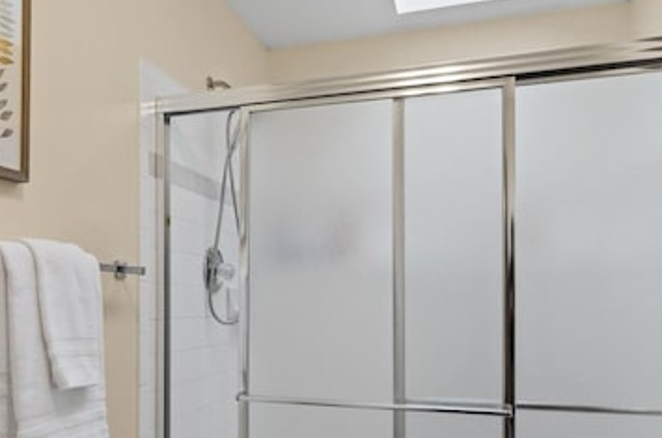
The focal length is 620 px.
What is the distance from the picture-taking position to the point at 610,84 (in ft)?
5.55

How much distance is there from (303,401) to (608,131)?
1112 millimetres

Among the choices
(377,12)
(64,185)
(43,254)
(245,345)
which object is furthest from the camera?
(377,12)

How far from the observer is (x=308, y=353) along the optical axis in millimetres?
1812

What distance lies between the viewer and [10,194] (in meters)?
1.34

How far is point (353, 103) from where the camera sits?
1.85m

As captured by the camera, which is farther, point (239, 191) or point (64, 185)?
point (239, 191)

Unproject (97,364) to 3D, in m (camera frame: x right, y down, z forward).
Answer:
(-0.53, 0.33, 1.33)

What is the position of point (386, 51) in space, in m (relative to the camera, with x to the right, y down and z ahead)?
(0.26, -0.79, 3.08)

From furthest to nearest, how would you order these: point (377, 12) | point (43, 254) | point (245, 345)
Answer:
point (377, 12) > point (245, 345) > point (43, 254)

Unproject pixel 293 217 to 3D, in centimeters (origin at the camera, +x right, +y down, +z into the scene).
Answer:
(-12, 0, 187)

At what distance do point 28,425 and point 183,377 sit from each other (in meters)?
0.89

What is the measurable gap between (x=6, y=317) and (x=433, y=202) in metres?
1.12

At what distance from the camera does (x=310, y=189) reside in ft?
6.12

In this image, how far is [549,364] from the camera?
1.63 metres

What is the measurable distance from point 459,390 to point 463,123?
0.73 m

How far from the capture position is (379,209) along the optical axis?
70.6 inches

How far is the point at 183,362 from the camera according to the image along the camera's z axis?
2.02 meters

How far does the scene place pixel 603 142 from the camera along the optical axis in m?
1.68

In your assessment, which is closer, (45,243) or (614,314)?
(45,243)

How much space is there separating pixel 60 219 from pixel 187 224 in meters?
0.66

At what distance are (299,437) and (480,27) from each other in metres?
2.07

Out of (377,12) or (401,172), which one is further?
(377,12)
